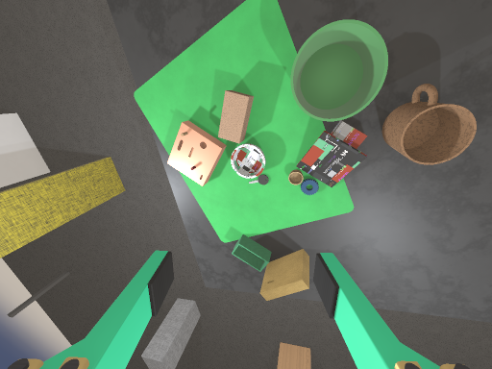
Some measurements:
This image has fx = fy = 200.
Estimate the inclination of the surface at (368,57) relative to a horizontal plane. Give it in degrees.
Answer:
85
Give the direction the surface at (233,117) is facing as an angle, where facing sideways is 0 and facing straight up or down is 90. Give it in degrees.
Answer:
90
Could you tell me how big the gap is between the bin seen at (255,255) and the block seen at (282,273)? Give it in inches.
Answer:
0.5
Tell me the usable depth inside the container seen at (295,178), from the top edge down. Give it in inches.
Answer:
0.5
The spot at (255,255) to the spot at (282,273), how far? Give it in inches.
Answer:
3.9
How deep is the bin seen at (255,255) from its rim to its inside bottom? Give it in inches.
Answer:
1.4
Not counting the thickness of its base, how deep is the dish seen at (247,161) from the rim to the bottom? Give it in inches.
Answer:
0.7
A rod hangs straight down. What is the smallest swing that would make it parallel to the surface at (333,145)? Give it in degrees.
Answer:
71
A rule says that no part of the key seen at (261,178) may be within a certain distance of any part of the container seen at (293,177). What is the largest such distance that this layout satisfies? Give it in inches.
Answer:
1.9
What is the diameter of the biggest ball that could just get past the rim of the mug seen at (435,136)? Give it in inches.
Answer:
3.1
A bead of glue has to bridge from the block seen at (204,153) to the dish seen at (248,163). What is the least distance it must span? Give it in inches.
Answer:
0.9
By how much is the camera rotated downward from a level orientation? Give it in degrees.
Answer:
61
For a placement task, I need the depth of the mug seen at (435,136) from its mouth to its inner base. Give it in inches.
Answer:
3.2
